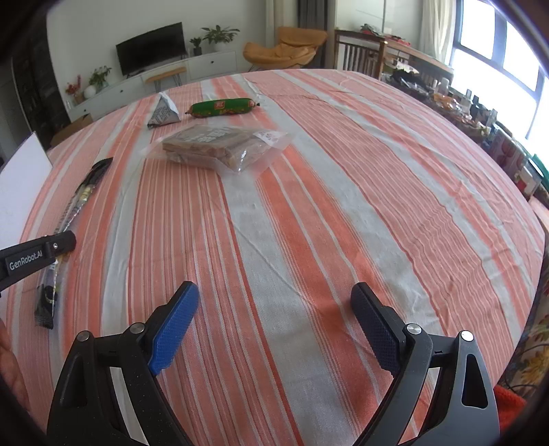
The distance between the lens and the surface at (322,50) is 69.3in.
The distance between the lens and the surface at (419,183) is 7.0in.
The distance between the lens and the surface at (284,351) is 3.9in.
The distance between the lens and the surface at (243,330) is 4.2in.
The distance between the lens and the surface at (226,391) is 3.3in.
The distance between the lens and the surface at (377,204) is 6.3in.
